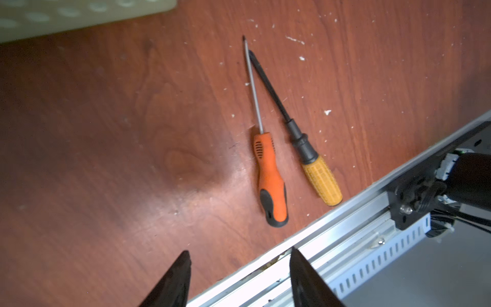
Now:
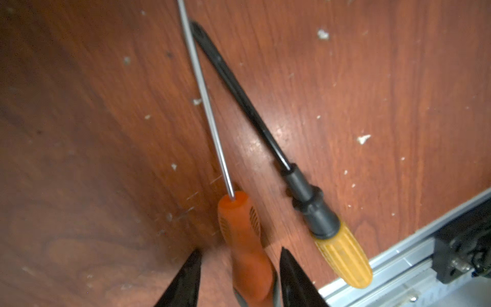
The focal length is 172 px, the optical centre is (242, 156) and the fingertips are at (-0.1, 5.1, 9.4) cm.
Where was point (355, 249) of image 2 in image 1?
[328, 171]
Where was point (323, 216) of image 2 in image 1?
[308, 148]
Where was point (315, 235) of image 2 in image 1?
[303, 162]
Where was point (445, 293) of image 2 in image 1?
[407, 247]
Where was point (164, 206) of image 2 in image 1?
[225, 138]
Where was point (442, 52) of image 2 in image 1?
[360, 70]
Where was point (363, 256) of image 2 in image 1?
[334, 179]
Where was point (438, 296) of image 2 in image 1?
[402, 248]
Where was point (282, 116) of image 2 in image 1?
[284, 94]
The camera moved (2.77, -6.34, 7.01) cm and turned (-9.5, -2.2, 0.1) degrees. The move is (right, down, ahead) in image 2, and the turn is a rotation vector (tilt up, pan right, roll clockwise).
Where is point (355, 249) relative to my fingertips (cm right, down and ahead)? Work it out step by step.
Match in image 1: (328, 171)
Lens distortion: small
With the camera's turn undone = (328, 171) rotated by (9.5, 2.2, -0.1) degrees = (336, 142)
Parallax in y = 142 - 249 = -107 px
Pixels from centre = 142 - 156 = -14 px
Depth = (focal length * move down - pixels from centre * move ahead) / parallax = (172 * (-6.34) - (-14) * 7.01) / (-107) = (-1090.48 - (-98.14)) / (-107) = -992.34 / (-107) = 9.3 cm
Right of the camera ~ 6.1 cm
Down from the camera ~ 4.7 cm
Offset = (right, down, depth) - fingertips = (6.1, 4.7, 9.3) - (-0.1, 5.1, 9.4) = (6.2, -0.4, -0.1) cm
Is that point where the fingertips would close? no
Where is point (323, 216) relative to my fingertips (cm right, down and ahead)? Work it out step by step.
Match in image 1: (308, 148)
Lens distortion: small
With the camera's turn undone = (308, 148) rotated by (9.5, 2.2, -0.1) degrees = (317, 118)
Parallax in y = 118 - 216 = -98 px
Pixels from centre = 118 - 156 = -38 px
Depth = (focal length * move down - pixels from centre * move ahead) / parallax = (172 * (-6.34) - (-38) * 7.01) / (-98) = (-1090.48 - (-266.38)) / (-98) = -824.1 / (-98) = 8.4 cm
Right of the camera ~ 4.0 cm
Down from the camera ~ 2.7 cm
Offset = (right, down, depth) - fingertips = (4.0, 2.7, 8.4) - (-0.1, 5.1, 9.4) = (4.1, -2.4, -1.0) cm
Is that point where the fingertips would close? no
